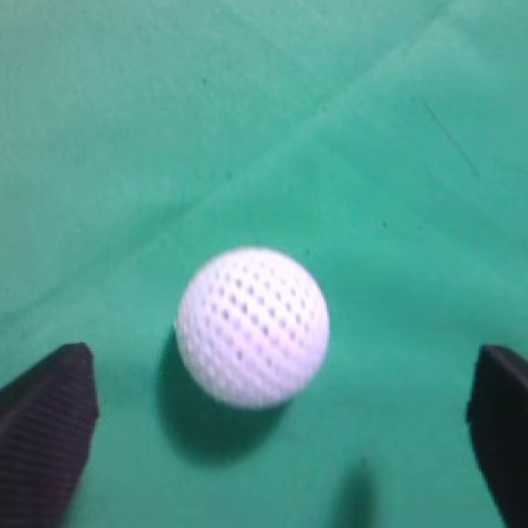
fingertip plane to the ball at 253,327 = 12 millimeters
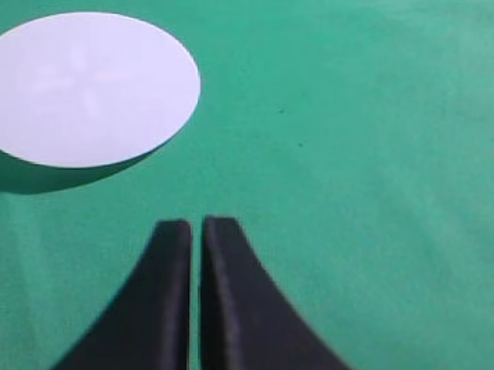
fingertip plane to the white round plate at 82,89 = 218 millimeters
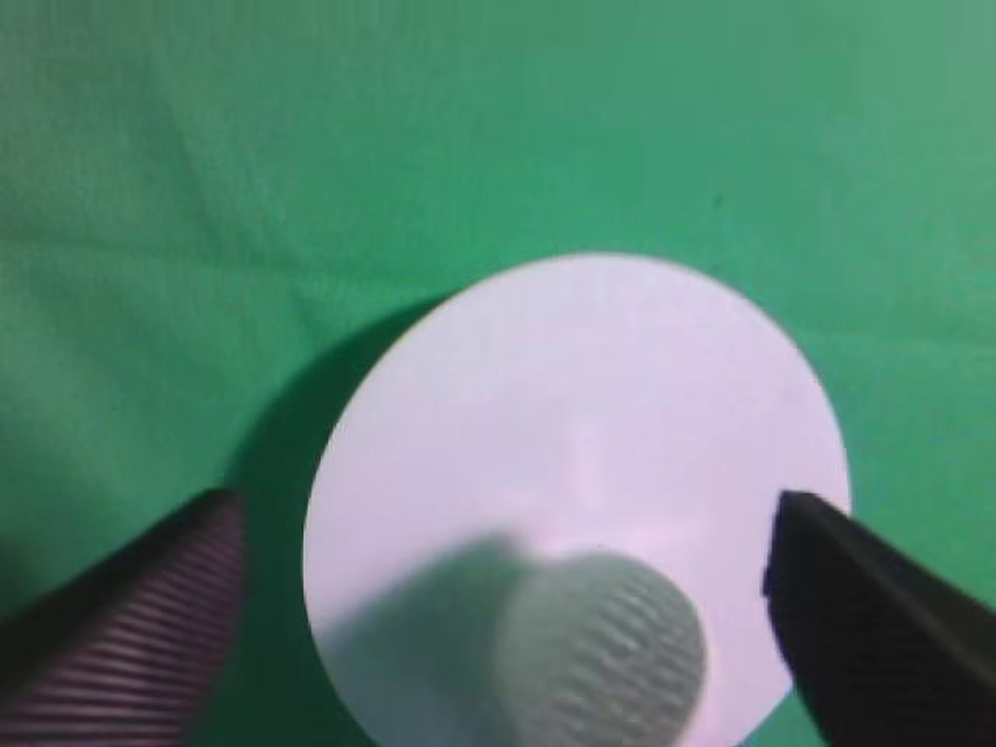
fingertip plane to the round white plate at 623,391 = 50 millimeters
